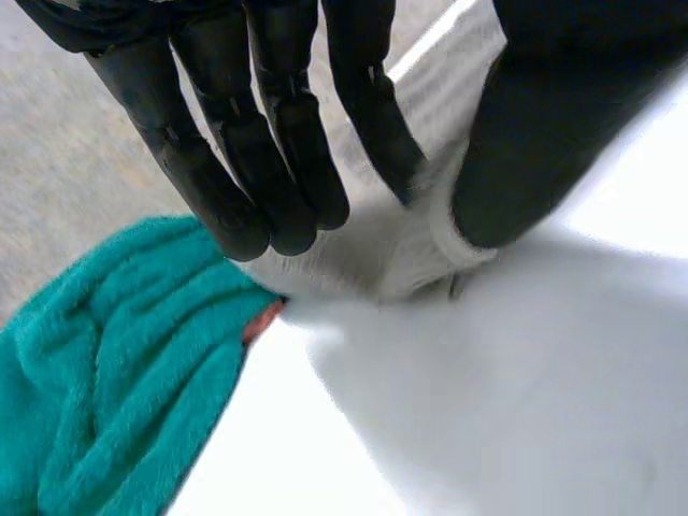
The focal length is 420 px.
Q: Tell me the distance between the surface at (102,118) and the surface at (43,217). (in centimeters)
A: 14.5 cm.
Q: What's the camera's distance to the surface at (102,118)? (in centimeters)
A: 52.5 cm.
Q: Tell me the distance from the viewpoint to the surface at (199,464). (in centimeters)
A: 18.2 cm.
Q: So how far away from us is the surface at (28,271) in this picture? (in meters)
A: 0.531 m.
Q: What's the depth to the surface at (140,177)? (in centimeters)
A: 55.4 cm.
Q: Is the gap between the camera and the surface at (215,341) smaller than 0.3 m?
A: Yes.
